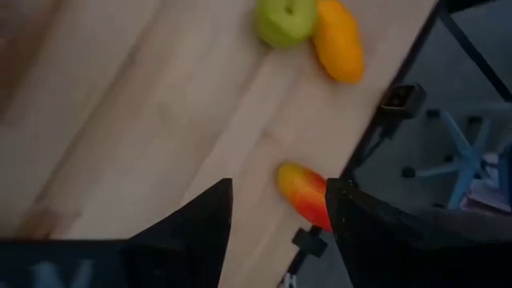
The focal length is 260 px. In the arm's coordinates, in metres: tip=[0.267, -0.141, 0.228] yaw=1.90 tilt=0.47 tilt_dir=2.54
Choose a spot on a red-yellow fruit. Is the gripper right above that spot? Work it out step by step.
Red-yellow fruit: at (305, 193)
Where the gripper would land: (195, 148)
Error right in the picture ≈ 0.129 m
Error up in the picture ≈ -0.057 m
Picture right, in the arm's axes = (cos(yaw), sin(yaw)) = (cos(1.90), sin(1.90)) = (-0.323, 0.946)
Picture up, in the arm's axes = (-sin(yaw), cos(yaw)) = (-0.946, -0.323)
Move = error right * picture right + error up * picture up = 0.129 * (-0.323, 0.946) + (-0.057) * (-0.946, -0.323) = (0.012, 0.140) m
New position = tip + move = (0.267, -0.141) + (0.012, 0.140) = (0.279, -0.001) m
Length of the move = sqrt(0.012^2 + 0.140^2) = 0.141 m
Lined up (within 0.02 m)? 0.141 >= 0.02, so no
